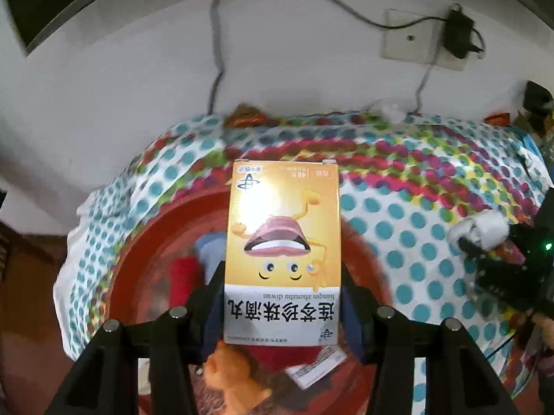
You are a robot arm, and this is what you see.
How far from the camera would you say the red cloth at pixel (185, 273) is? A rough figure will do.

0.21 m

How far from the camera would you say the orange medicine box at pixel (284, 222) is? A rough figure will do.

0.10 m

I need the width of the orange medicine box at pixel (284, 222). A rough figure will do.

0.05 m

